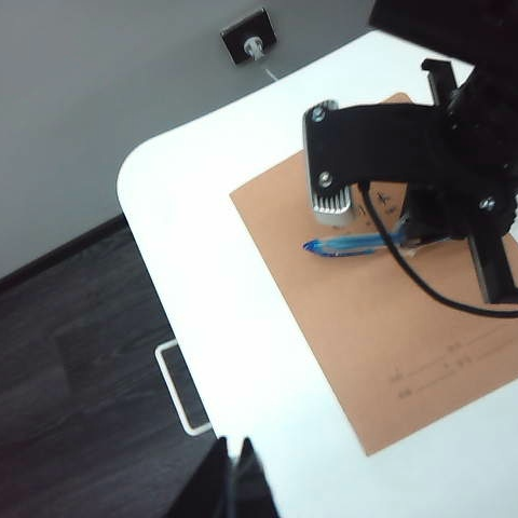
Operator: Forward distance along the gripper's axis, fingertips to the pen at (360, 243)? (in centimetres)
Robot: 27.4 cm
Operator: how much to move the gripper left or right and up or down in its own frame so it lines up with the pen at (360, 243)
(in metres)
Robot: right 0.069 m, down 0.093 m
